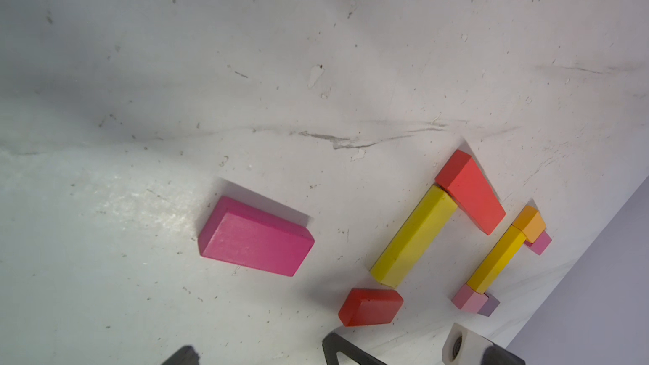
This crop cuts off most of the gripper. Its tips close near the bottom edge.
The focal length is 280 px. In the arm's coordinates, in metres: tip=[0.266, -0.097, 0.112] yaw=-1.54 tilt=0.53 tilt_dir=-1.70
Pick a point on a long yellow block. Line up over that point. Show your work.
Long yellow block: at (412, 236)
Spot straight below the gripper: (267, 227)
Error right in the picture ≈ 0.114 m
Error up in the picture ≈ -0.051 m
Picture right, in the arm's axes = (cos(yaw), sin(yaw)) = (cos(-1.54), sin(-1.54)) = (0.031, -1.000)
Picture up, in the arm's axes = (-sin(yaw), cos(yaw)) = (1.000, 0.031)
Move = error right · picture right + error up · picture up = 0.114 · (0.031, -1.000) + (-0.051) · (1.000, 0.031) = (-0.047, -0.116) m
New position = tip + move = (0.266, -0.097) + (-0.047, -0.116) = (0.219, -0.213) m
Distance to move = √((-0.047)² + (-0.116)²) = 0.125 m
Lined up before the move (within 0.02 m)? 0.125 ≥ 0.02, so no
